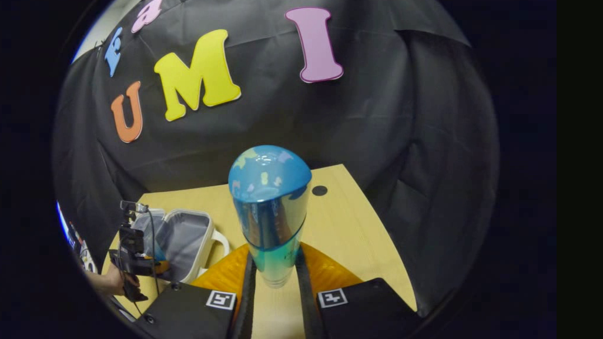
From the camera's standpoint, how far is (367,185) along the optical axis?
89.8cm

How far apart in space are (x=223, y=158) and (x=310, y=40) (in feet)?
2.049

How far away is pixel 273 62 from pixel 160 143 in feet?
2.111

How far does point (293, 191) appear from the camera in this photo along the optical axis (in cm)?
6.6

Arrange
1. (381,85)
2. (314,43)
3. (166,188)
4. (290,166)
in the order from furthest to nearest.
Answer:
1. (166,188)
2. (381,85)
3. (314,43)
4. (290,166)

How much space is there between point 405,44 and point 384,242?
2.944 ft

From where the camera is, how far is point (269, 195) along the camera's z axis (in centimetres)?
6.2

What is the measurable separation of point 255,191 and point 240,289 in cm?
6.9

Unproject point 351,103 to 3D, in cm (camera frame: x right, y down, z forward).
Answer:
(20.0, -28.4, 65.1)

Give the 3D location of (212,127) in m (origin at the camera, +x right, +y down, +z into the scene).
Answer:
(-0.341, -0.181, 0.634)

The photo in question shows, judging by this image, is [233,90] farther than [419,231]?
No

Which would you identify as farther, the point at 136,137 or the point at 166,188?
the point at 166,188

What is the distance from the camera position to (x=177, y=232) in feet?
1.626

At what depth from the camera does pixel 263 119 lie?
0.640 metres

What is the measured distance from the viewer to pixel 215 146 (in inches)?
26.78

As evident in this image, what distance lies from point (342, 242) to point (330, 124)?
479 millimetres

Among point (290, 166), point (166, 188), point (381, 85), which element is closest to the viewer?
point (290, 166)

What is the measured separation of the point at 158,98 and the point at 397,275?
1.080 meters

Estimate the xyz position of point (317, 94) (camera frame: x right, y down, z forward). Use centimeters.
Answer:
(6.3, -30.4, 61.2)

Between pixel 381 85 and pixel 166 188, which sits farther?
pixel 166 188

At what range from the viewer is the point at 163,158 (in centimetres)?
69.9

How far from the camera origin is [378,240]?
0.445 m

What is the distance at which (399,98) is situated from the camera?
0.663 metres
